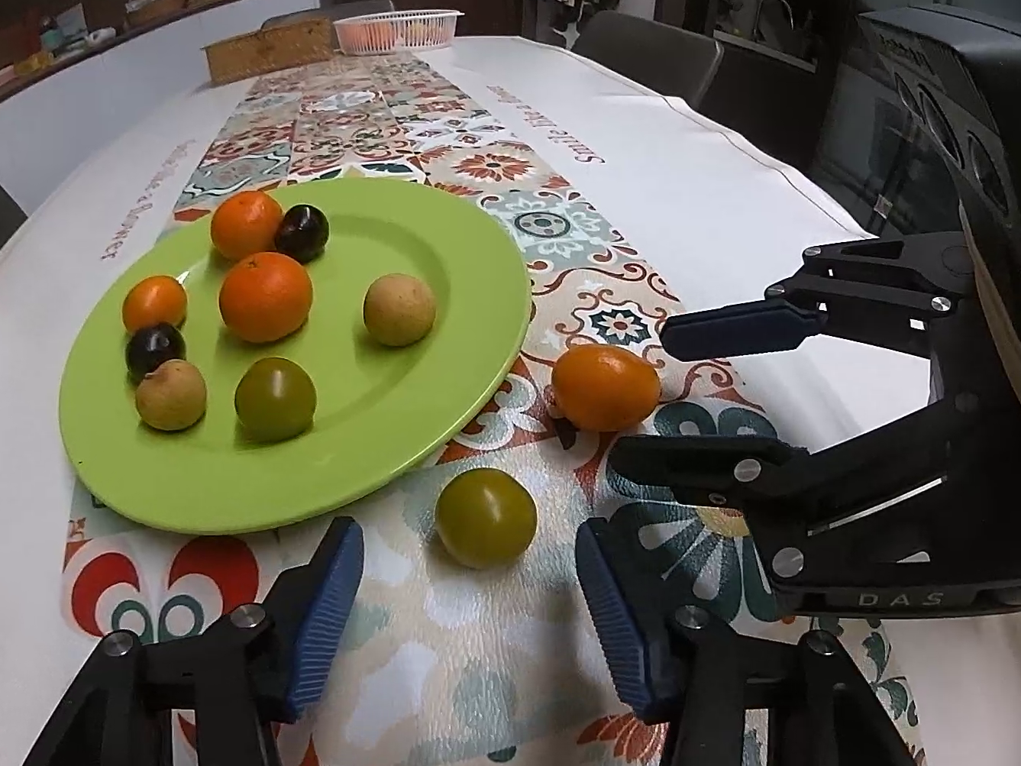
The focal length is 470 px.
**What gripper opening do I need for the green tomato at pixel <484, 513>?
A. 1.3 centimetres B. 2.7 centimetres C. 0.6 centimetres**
B

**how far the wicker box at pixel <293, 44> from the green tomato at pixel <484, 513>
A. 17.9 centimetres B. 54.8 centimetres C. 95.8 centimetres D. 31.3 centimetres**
C

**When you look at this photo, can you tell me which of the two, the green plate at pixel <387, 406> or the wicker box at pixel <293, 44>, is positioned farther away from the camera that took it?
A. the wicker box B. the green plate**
A

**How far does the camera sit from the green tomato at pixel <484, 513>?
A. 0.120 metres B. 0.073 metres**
A

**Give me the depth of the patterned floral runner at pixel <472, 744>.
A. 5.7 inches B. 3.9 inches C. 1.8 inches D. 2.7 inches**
B

